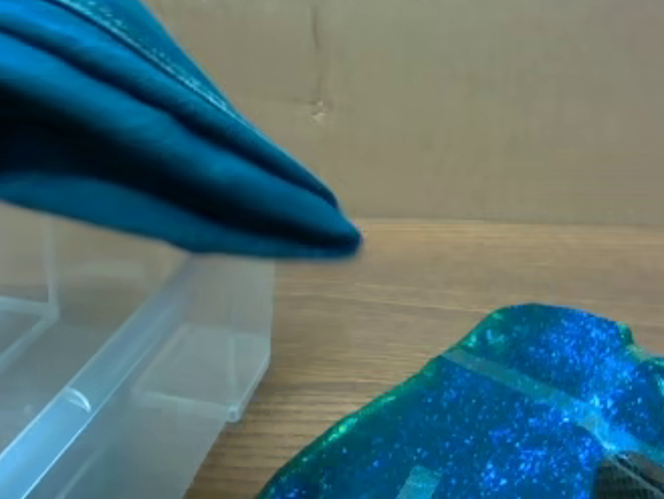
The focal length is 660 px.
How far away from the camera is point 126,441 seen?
0.825ft

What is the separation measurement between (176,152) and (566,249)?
446 mm

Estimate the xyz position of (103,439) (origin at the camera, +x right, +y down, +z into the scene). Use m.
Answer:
(-0.082, 0.068, 0.230)

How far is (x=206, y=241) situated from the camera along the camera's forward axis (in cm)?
23.4

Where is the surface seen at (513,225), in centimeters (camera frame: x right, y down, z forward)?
(16.8, -2.3, 62.3)

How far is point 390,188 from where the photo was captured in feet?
2.09

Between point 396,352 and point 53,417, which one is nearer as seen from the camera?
point 53,417

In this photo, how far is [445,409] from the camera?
0.33m

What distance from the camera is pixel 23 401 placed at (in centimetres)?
39.0

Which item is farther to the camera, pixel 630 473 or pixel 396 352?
pixel 396 352

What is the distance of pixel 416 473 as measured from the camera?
0.29m

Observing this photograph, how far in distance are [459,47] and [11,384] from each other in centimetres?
44.5

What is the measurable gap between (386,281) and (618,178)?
247mm

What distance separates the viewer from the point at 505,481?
11.07 inches

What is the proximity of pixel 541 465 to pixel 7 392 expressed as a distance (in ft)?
1.02

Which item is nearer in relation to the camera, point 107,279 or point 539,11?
point 107,279

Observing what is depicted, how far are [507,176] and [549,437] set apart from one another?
36.0cm

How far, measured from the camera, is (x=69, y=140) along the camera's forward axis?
201 mm

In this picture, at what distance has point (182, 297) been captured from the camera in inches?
10.52

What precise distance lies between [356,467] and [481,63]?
0.40 meters

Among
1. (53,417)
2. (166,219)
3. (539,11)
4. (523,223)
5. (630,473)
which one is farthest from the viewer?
(523,223)

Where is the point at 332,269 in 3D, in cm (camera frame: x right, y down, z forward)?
(-0.1, 1.7, 54.8)

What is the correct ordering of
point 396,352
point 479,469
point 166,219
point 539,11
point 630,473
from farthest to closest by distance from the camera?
point 539,11
point 396,352
point 479,469
point 166,219
point 630,473
